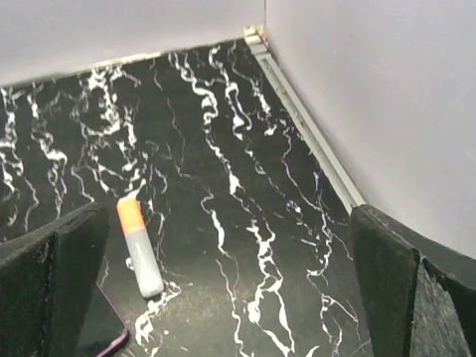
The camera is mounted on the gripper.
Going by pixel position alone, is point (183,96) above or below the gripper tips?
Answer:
Above.
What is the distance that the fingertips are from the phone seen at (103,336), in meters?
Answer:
0.310 meters.
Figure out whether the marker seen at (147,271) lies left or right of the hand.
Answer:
Left.
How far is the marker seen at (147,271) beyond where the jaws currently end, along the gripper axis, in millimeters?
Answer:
113 millimeters.
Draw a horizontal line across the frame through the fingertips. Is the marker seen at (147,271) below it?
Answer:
Yes.
